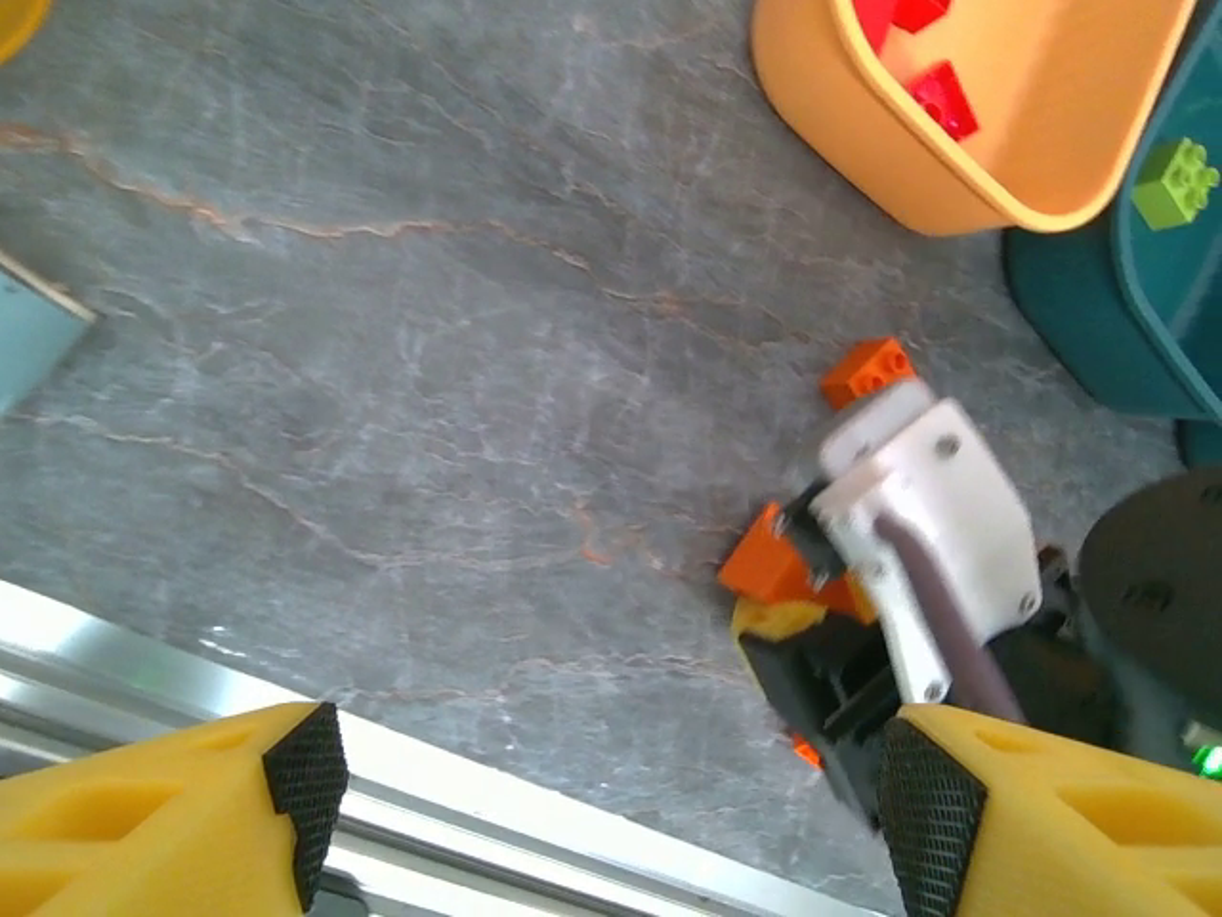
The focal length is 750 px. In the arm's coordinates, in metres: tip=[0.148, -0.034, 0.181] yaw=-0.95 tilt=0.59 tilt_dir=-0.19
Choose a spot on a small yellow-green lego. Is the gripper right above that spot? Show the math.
Small yellow-green lego: at (1177, 180)
Spot straight below the gripper: (386, 538)
Gap right in the image ≈ 0.392 m
Gap up in the image ≈ 0.156 m
Image right, in the arm's axes = (cos(yaw), sin(yaw)) = (cos(-0.95), sin(-0.95)) = (0.582, -0.813)
Image up, in the arm's axes = (-sin(yaw), cos(yaw)) = (0.813, 0.582)
Move = gap right · image right + gap up · image up = 0.392 · (0.582, -0.813) + 0.156 · (0.813, 0.582) = (0.355, -0.228) m
Target = tip + move = (0.148, -0.034) + (0.355, -0.228) = (0.503, -0.262) m
Distance to move = √(0.355² + (-0.228)²) = 0.422 m
Lined up (within 0.02 m)? 0.422 ≥ 0.02, so no
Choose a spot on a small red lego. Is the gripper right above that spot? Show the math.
Small red lego: at (936, 90)
Spot straight below the gripper: (386, 538)
Gap right in the image ≈ 0.222 m
Gap up in the image ≈ 0.172 m
Image right, in the arm's axes = (cos(yaw), sin(yaw)) = (cos(-0.95), sin(-0.95)) = (0.582, -0.813)
Image up, in the arm's axes = (-sin(yaw), cos(yaw)) = (0.813, 0.582)
Move = gap right · image right + gap up · image up = 0.222 · (0.582, -0.813) + 0.172 · (0.813, 0.582) = (0.269, -0.080) m
Target = tip + move = (0.148, -0.034) + (0.269, -0.080) = (0.417, -0.114) m
Distance to move = √(0.269² + (-0.080)²) = 0.281 m
Lined up (within 0.02 m)? 0.281 ≥ 0.02, so no
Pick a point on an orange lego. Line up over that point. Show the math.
Orange lego: at (875, 362)
Spot straight below the gripper: (386, 538)
Gap right in the image ≈ 0.197 m
Gap up in the image ≈ 0.061 m
Image right, in the arm's axes = (cos(yaw), sin(yaw)) = (cos(-0.95), sin(-0.95)) = (0.582, -0.813)
Image up, in the arm's axes = (-sin(yaw), cos(yaw)) = (0.813, 0.582)
Move = gap right · image right + gap up · image up = 0.197 · (0.582, -0.813) + 0.061 · (0.813, 0.582) = (0.164, -0.125) m
Target = tip + move = (0.148, -0.034) + (0.164, -0.125) = (0.312, -0.159) m
Distance to move = √(0.164² + (-0.125)²) = 0.206 m
Lined up before the move (within 0.02 m)? 0.206 ≥ 0.02, so no
